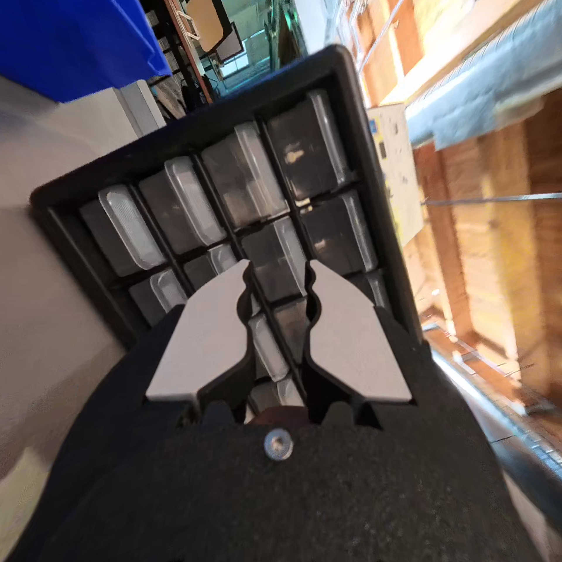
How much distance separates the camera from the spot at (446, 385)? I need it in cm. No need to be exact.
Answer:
6 centimeters
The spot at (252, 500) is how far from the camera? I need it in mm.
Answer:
42 millimeters
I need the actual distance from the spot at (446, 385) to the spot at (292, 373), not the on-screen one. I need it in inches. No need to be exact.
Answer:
6 inches
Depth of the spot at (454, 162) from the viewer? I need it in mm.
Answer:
3415 millimeters
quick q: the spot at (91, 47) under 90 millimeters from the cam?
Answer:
No
